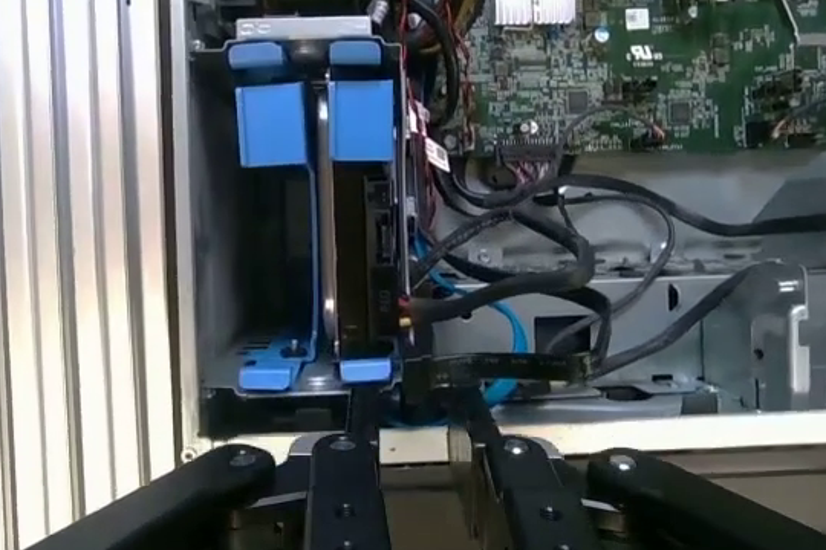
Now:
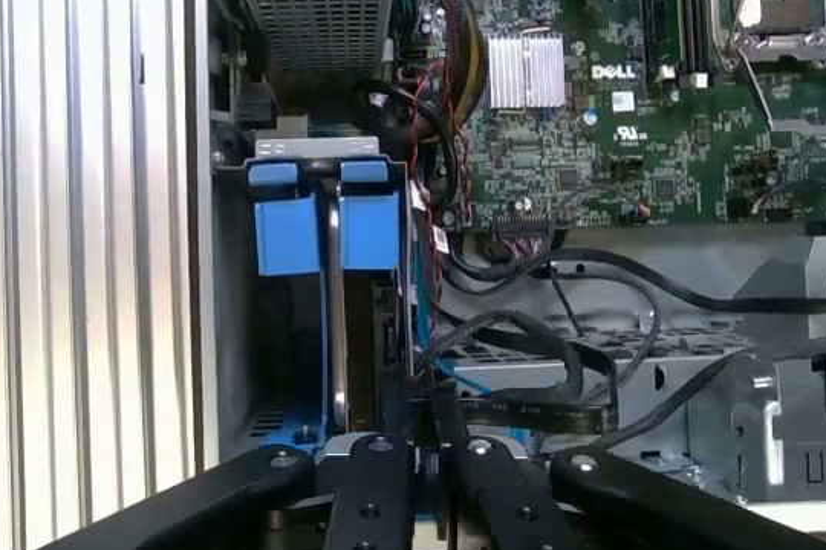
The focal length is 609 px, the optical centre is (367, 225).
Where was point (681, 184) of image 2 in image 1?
[698, 106]
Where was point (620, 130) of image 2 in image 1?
[633, 49]
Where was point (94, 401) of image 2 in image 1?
[81, 334]
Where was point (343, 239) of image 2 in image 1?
[332, 126]
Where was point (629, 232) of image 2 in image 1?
[641, 159]
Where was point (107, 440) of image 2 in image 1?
[96, 374]
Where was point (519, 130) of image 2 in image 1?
[525, 49]
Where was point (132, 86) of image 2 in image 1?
[117, 5]
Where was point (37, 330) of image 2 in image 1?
[22, 261]
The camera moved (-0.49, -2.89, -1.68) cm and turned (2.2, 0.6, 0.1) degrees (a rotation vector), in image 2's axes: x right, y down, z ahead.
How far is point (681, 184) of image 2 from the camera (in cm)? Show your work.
Match in image 1: (698, 106)
Lens distortion: small
Corrected for the turn = (698, 106) rotated by (-2.2, -0.6, -0.1) degrees = (687, 130)
Shift in y = 130 − 184 = -54 px
Pixels from centre = 130 − 225 = -95 px
Depth = (focal length × move down − pixels from centre × move ahead) / shift = (609 × (-2.89) − (-95) × (-1.68)) / (-54) = (-1760.01 − 159.6) / (-54) = -1919.61 / (-54) = 35.5 cm
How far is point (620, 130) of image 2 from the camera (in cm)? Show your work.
Match in image 1: (633, 49)
Lens distortion: small
Corrected for the turn = (633, 49) rotated by (-2.2, -0.6, -0.1) degrees = (622, 74)
Shift in y = 74 − 130 = -56 px
Pixels from centre = 74 − 225 = -151 px
Depth = (focal length × move down − pixels from centre × move ahead) / shift = (609 × (-2.89) − (-151) × (-1.68)) / (-56) = (-1760.01 − 253.68) / (-56) = -2013.69 / (-56) = 36.0 cm
